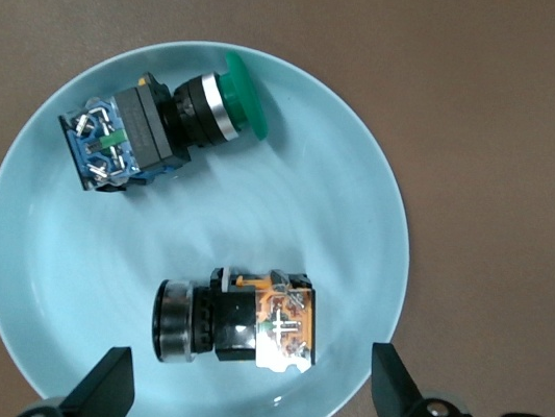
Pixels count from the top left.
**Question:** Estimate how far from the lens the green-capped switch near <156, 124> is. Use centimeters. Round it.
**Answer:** 16 cm

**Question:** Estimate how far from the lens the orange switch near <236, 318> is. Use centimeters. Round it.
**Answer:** 17 cm

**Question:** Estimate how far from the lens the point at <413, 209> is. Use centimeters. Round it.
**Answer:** 19 cm

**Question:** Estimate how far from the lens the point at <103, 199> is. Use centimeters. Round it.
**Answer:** 19 cm

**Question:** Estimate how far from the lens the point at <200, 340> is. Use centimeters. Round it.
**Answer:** 17 cm

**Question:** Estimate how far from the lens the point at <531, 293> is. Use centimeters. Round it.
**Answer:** 19 cm

